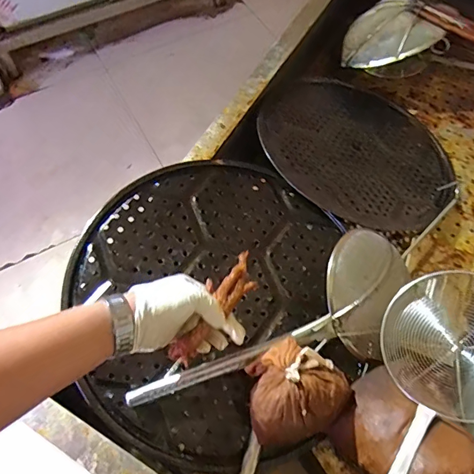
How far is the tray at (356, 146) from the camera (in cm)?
83.9
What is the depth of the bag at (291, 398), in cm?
52.1
